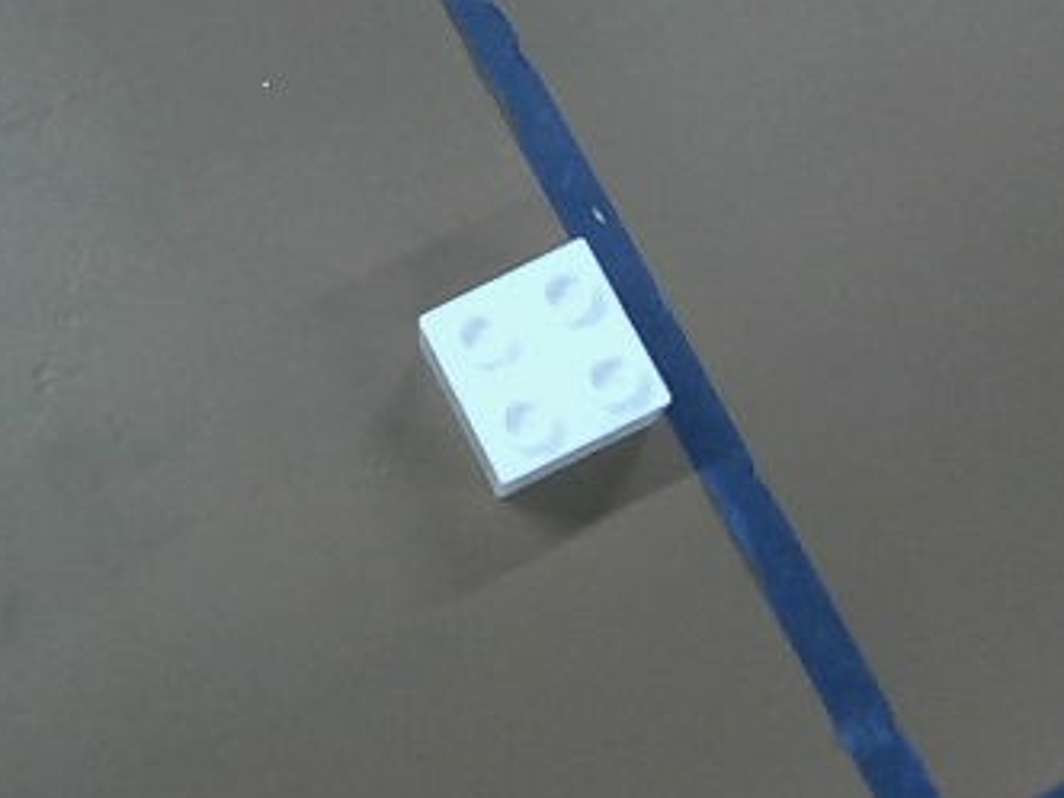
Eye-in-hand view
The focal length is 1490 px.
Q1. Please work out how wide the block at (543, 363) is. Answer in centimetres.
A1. Close to 3.3 centimetres.

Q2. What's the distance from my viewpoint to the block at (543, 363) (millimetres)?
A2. Depth: 248 millimetres.

